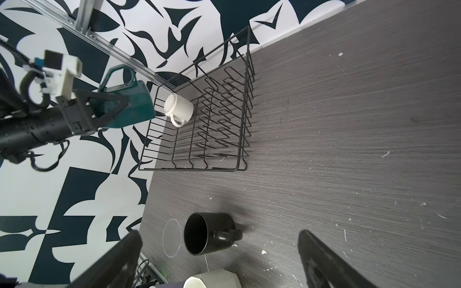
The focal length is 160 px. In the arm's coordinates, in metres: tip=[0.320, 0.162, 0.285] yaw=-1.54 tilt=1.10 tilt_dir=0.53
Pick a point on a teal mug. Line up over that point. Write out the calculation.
Teal mug: pixel (137, 110)
Where the gripper would land: (333, 231)
Offset right in the image: about -0.249 m
Offset up in the image: about 0.208 m
Image right, in the arm's axes = (cos(yaw), sin(yaw)) = (cos(-1.54), sin(-1.54)) = (0.031, -1.000)
Image up, in the arm's axes = (-sin(yaw), cos(yaw)) = (1.000, 0.031)
Move = offset right * image right + offset up * image up = -0.249 * (0.031, -1.000) + 0.208 * (1.000, 0.031) = (0.200, 0.255) m
Goal = tip + move = (0.320, 0.162) + (0.200, 0.255) = (0.520, 0.417) m
Distance to move = sqrt(0.200^2 + 0.255^2) = 0.324 m
Lined up to begin with (within 0.02 m)? 0.324 >= 0.02, so no
